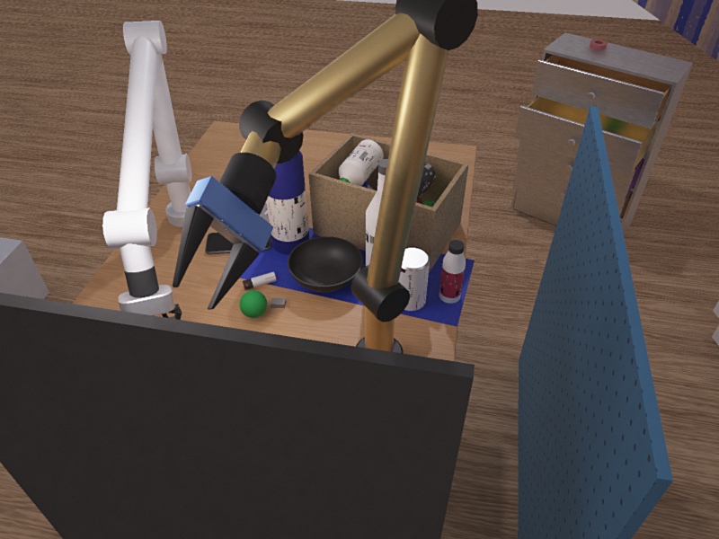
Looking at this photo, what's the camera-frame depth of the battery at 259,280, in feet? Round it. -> 4 ft.
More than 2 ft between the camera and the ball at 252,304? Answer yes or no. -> Yes.
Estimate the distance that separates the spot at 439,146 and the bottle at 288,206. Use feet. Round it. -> 2 ft.
